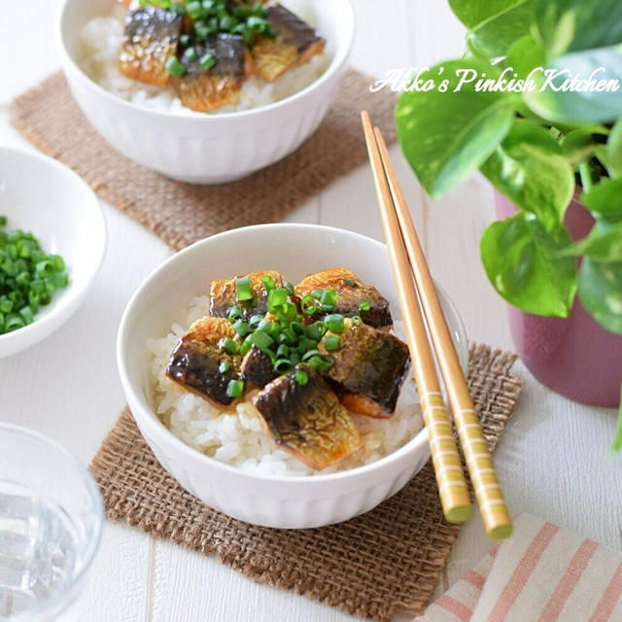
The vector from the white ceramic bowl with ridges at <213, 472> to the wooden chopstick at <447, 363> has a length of 96 millimeters.
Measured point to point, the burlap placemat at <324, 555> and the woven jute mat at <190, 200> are 232 millimeters apart.
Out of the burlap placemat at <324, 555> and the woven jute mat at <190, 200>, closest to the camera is the burlap placemat.
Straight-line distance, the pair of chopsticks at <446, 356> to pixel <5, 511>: 183 millimeters.
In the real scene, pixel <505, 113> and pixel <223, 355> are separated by 155 millimeters, point to point.
